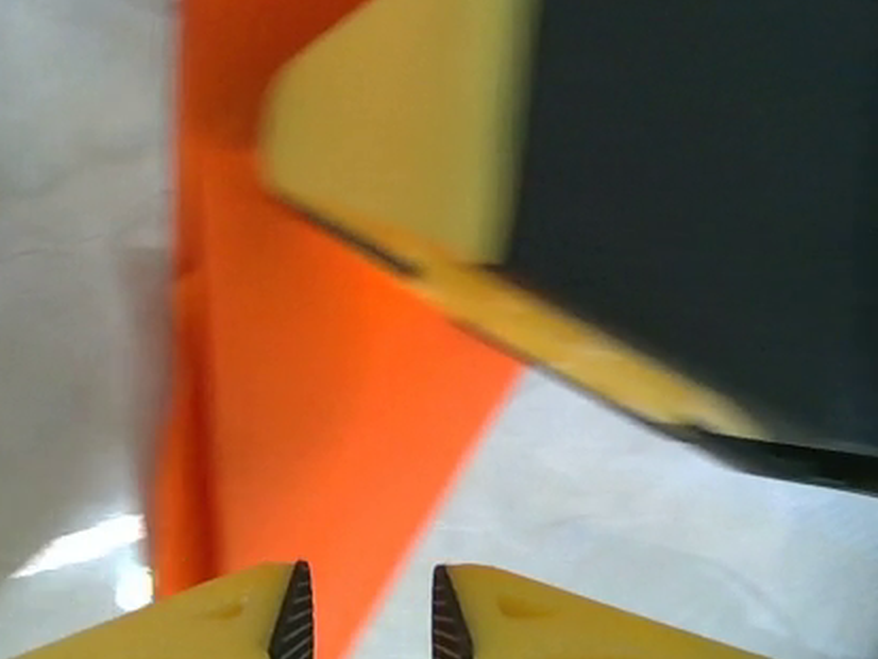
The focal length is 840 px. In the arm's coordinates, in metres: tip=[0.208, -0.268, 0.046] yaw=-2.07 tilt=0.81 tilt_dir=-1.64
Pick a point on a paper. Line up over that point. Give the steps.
Paper: pixel (311, 375)
Spot straight below the gripper: (212, 523)
Gap right in the image ~ 0.018 m
Gap up in the image ~ 0.018 m
Image right, in the arm's axes = (cos(yaw), sin(yaw)) = (cos(-2.07), sin(-2.07)) = (-0.479, -0.878)
Image up, in the arm's axes = (-sin(yaw), cos(yaw)) = (0.878, -0.479)
Move = gap right * image right + gap up * image up = 0.018 * (-0.479, -0.878) + 0.018 * (0.878, -0.479) = (0.007, -0.024) m
Target = tip + move = (0.208, -0.268) + (0.007, -0.024) = (0.215, -0.292) m
Length of the move = sqrt(0.007**2 + (-0.024)**2) = 0.025 m
Lined up to begin with (within 0.02 m)? 0.025 >= 0.02, so no
